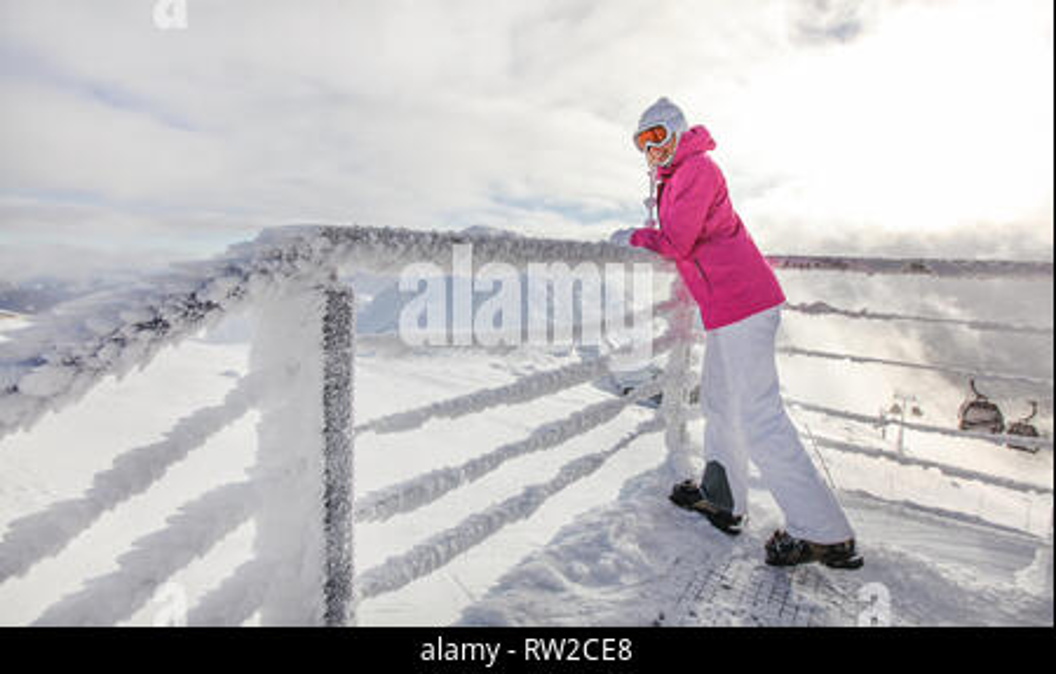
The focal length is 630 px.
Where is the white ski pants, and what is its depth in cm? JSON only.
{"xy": [759, 433], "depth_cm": 220.9}
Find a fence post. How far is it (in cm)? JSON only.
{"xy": [339, 452], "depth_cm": 140.4}
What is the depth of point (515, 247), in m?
1.67
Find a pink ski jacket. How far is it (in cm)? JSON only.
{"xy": [707, 238], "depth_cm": 225.2}
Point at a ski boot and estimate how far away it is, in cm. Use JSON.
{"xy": [810, 553], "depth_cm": 217.4}
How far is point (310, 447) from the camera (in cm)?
136.6
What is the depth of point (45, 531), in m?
1.06
